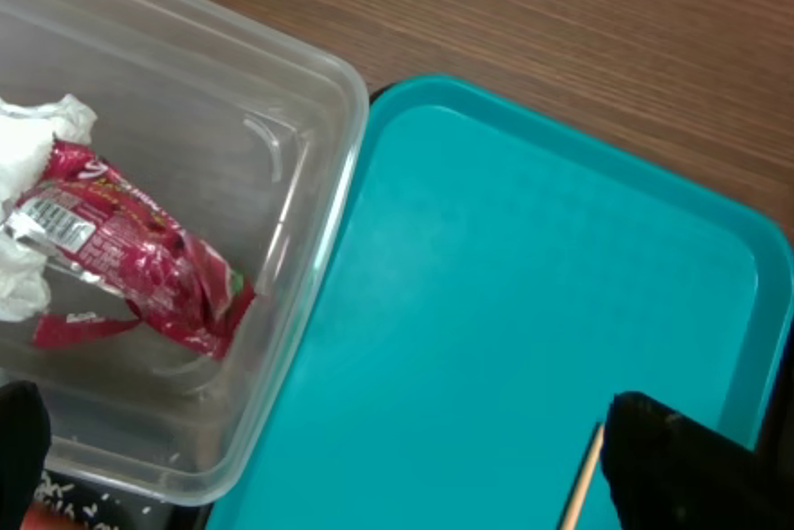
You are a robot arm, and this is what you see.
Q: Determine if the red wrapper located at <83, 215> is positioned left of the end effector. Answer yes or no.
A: Yes.
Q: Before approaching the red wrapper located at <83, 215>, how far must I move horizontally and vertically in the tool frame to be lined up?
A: To line the gripper up with the red wrapper located at <83, 215> in its own frame, it should move 0.104 m to the left and 0.041 m down.
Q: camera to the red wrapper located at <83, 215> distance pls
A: The red wrapper located at <83, 215> is at a depth of 0.250 m.
